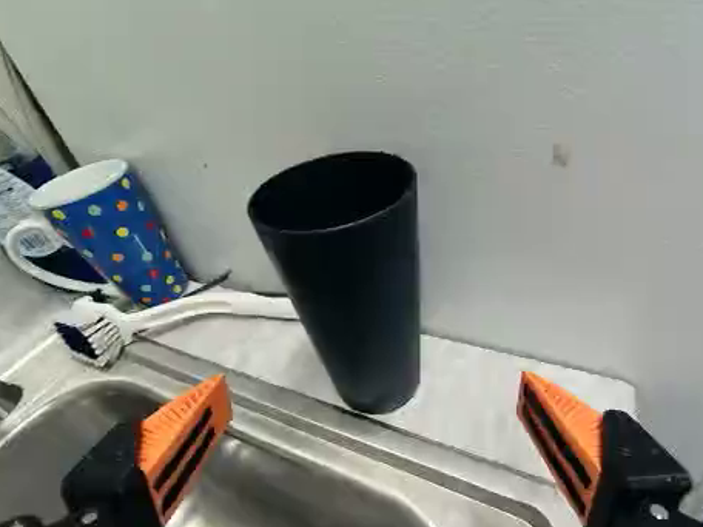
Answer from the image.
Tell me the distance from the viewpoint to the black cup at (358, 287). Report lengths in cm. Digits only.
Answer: 18.8
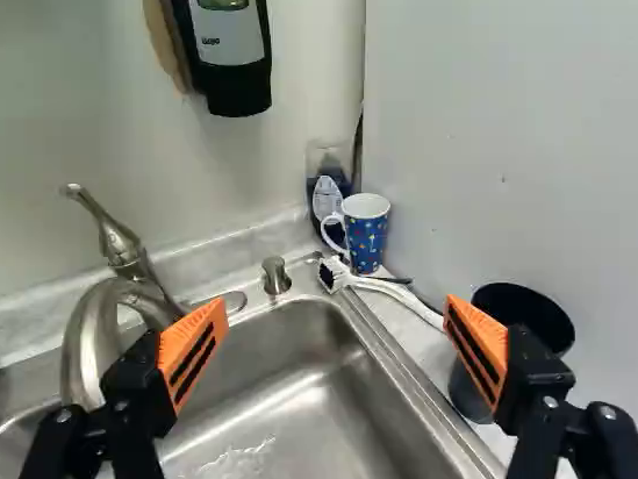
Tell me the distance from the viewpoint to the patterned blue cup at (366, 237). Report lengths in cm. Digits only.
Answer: 49.8
